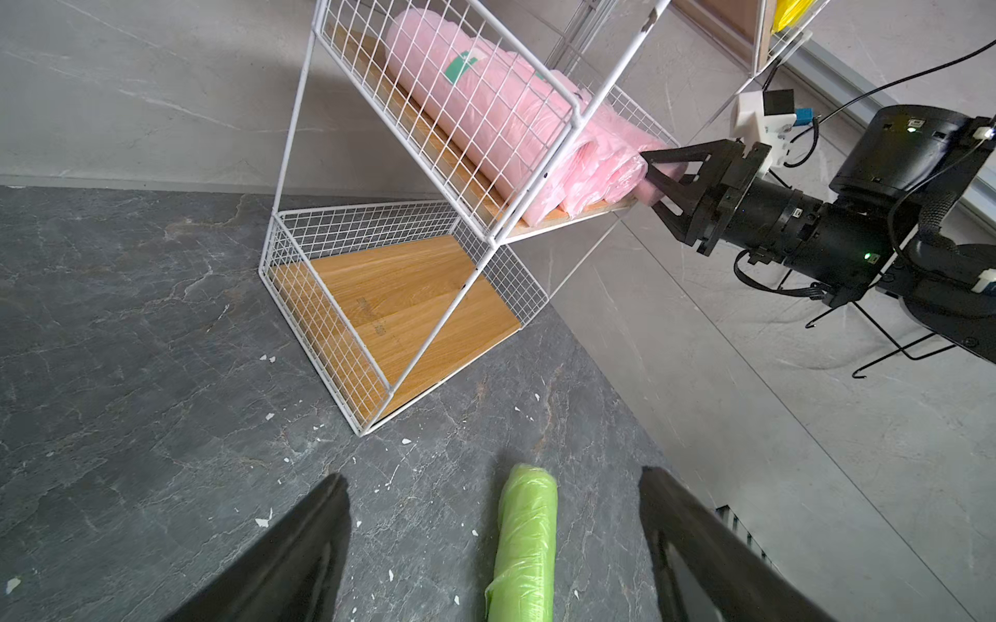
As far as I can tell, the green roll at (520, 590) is 28.3 cm from the camera.
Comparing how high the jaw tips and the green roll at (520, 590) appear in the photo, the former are higher.
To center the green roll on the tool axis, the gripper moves 1.9 cm to the right and 23.9 cm down.
